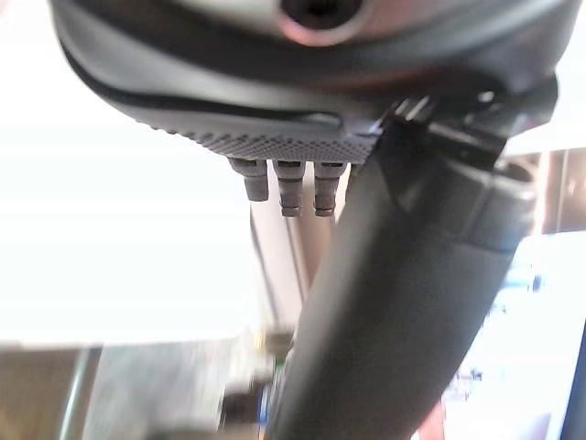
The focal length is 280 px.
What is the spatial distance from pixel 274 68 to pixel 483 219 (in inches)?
1.88

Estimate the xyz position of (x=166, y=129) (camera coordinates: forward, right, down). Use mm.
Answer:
(66, -33, -24)

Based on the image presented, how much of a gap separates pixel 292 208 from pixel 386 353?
108mm

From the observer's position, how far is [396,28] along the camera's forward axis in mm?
43

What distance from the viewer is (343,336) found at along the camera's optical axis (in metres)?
0.07

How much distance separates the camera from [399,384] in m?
0.07

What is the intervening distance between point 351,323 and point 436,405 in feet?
0.10

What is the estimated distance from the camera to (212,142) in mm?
74

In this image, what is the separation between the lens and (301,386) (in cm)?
7.7

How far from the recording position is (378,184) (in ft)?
0.20

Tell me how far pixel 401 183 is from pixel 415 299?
1.00 inches

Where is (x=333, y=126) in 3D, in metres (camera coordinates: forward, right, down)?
(0.059, 0.006, -0.022)

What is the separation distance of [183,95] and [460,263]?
64mm

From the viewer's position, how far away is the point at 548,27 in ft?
0.14

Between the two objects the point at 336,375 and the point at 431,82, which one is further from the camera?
the point at 336,375

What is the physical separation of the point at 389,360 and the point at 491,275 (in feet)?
0.10

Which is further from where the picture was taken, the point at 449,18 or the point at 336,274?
the point at 336,274

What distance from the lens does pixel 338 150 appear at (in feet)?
0.24

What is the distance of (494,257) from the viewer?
0.184ft

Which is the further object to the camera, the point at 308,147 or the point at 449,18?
the point at 308,147

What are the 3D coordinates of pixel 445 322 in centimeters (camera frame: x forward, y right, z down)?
(6.2, 3.1, 2.1)
